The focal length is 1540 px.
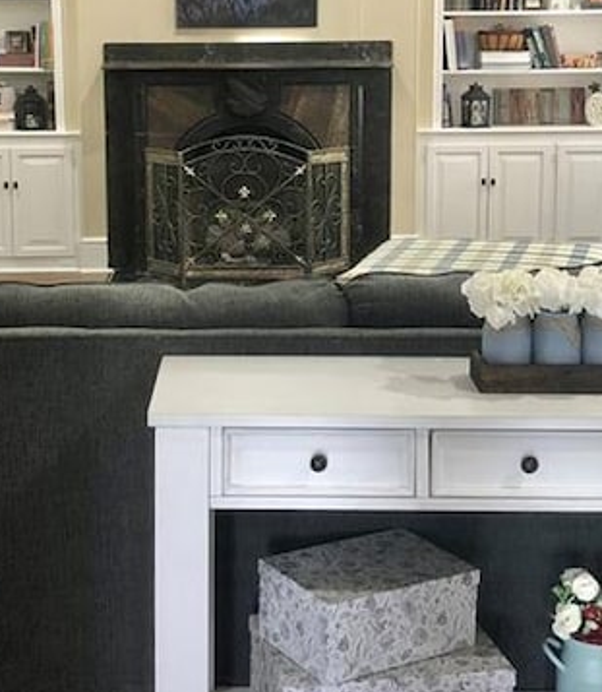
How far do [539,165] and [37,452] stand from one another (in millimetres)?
6071

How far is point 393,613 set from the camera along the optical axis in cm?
269

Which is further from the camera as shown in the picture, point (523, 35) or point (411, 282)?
point (523, 35)

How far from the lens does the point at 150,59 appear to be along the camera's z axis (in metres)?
8.13

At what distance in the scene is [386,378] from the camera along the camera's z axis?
8.99ft

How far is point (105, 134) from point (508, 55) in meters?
2.28

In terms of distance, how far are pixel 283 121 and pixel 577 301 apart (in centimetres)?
566

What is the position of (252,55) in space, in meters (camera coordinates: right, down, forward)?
(-0.26, -1.53, 8.08)

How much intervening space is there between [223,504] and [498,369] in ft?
1.72

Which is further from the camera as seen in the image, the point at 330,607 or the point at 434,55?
the point at 434,55

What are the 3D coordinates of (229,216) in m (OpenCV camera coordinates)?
(-0.38, -0.69, 8.15)

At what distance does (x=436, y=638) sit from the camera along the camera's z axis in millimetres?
2745

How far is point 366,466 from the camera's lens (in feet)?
8.39

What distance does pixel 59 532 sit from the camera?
300cm

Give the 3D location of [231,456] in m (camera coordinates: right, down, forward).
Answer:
(-0.12, 0.18, 2.55)

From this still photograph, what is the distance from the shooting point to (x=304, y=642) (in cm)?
270

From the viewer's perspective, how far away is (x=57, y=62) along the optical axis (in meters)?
8.46

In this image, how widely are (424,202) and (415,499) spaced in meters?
6.17

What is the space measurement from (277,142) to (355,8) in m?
0.91

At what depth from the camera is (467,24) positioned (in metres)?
8.70
